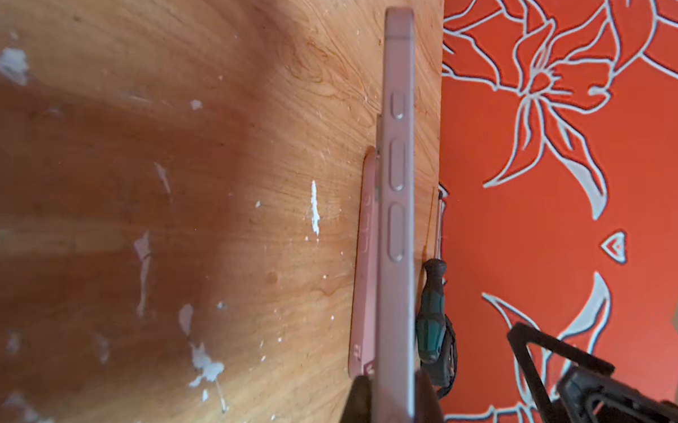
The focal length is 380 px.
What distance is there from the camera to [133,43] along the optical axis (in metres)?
0.111

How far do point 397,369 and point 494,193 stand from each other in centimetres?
57.6

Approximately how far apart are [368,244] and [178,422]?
0.502 ft

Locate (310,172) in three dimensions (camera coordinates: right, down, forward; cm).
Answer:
(-1.4, -2.0, 20.4)

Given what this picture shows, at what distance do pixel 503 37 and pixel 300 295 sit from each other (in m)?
0.592

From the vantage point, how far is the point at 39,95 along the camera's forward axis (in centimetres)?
9.3

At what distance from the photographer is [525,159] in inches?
22.66

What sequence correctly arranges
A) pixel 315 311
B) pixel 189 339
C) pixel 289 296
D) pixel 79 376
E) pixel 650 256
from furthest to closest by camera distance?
pixel 650 256, pixel 315 311, pixel 289 296, pixel 189 339, pixel 79 376

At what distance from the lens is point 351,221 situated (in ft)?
0.846

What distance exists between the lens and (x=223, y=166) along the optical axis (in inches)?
5.78

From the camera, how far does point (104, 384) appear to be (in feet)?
0.366

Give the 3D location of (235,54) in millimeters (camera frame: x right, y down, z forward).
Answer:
(-39, -57, 149)

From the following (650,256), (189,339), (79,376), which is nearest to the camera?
(79,376)

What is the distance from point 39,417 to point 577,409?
0.208 m

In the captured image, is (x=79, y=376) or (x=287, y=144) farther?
(x=287, y=144)

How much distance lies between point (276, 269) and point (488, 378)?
1.724ft

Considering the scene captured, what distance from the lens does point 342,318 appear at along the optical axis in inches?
9.76

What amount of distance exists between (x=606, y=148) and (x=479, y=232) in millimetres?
225

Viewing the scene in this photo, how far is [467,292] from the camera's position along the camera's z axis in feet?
1.979

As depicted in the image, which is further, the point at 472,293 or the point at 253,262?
the point at 472,293

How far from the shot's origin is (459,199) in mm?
617

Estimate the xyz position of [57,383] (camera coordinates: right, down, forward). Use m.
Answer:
(-0.065, 0.037, 0.102)

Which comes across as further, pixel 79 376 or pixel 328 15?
pixel 328 15
